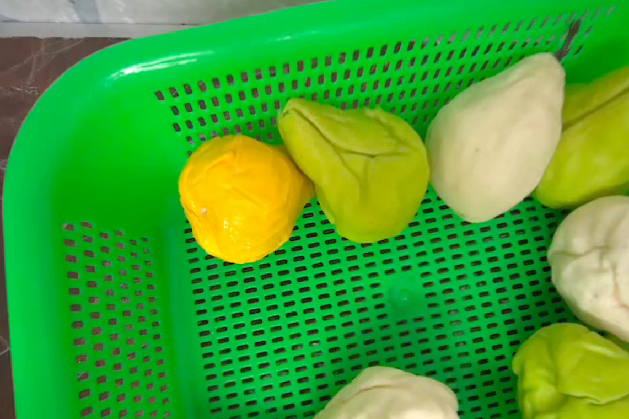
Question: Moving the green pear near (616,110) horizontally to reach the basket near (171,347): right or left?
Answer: left

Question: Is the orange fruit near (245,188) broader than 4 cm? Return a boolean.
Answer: true

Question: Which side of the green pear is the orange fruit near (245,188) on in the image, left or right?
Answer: left

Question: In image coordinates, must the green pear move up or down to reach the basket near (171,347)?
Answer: down

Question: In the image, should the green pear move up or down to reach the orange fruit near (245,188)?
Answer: down

